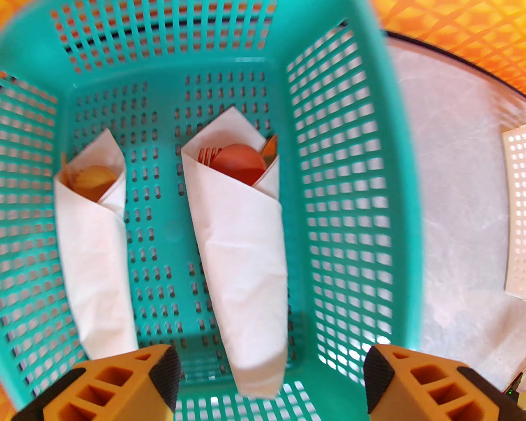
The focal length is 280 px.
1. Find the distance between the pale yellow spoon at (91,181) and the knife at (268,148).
The distance separating the pale yellow spoon at (91,181) and the knife at (268,148) is roughly 13.6 cm.
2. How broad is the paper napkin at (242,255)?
Measured across, the paper napkin at (242,255) comes to 6.0 cm.
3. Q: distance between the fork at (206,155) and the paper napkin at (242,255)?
The direct distance between the fork at (206,155) and the paper napkin at (242,255) works out to 7.6 cm.
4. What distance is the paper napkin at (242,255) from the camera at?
The camera's distance to the paper napkin at (242,255) comes out to 18.2 cm.
